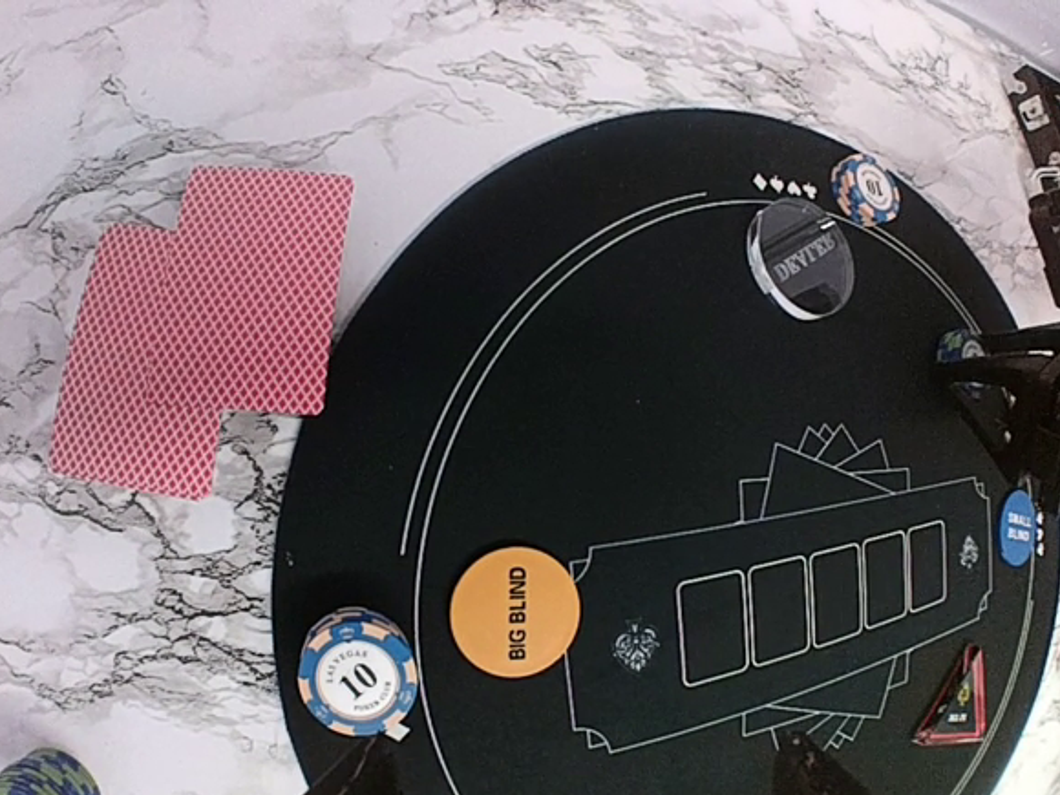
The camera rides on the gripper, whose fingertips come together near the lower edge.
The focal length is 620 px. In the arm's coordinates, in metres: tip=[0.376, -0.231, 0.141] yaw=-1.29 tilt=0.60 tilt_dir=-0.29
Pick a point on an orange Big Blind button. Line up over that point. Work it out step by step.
Orange Big Blind button: at (516, 602)
Spot straight below the gripper: (461, 623)
Offset right in the picture ~ 0.021 m
Offset up in the picture ~ 0.007 m
Picture right, in the arm's axes = (cos(yaw), sin(yaw)) = (cos(-1.29), sin(-1.29)) = (0.277, -0.961)
Picture up, in the arm's axes = (-sin(yaw), cos(yaw)) = (0.961, 0.277)
Move = offset right * picture right + offset up * picture up = 0.021 * (0.277, -0.961) + 0.007 * (0.961, 0.277) = (0.013, -0.018) m
New position = tip + move = (0.376, -0.231) + (0.013, -0.018) = (0.389, -0.249) m
Length of the move = sqrt(0.013**2 + (-0.018)**2) = 0.022 m
Lined up already (within 0.02 m)? 0.022 >= 0.02, so no
